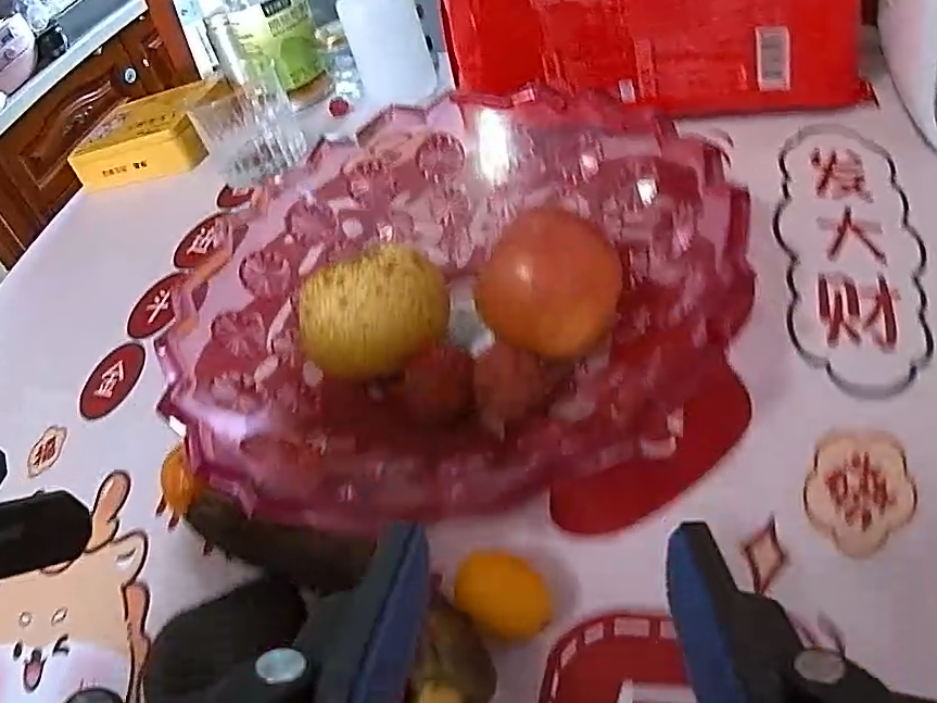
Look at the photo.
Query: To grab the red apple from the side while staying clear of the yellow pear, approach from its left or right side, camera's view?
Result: right
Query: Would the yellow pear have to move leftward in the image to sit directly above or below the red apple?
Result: no
